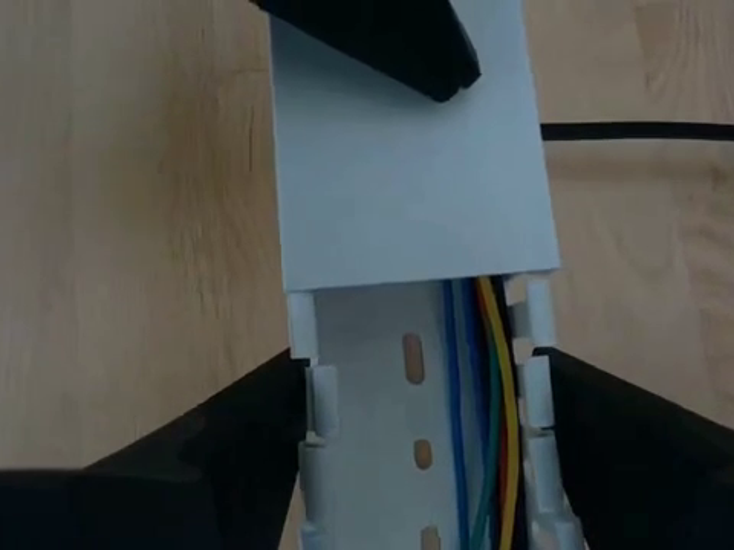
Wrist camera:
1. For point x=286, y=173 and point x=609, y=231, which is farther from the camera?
Point x=609, y=231
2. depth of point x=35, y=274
Around 14.6 centimetres
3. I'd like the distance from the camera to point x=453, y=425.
Around 10.9 centimetres
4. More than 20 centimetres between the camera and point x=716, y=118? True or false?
False
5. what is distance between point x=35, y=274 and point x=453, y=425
Around 12.6 centimetres
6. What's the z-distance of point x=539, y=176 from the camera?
Around 9.1 centimetres
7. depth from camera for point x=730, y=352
Around 13.8 centimetres
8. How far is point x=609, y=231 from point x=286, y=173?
Around 10.1 centimetres
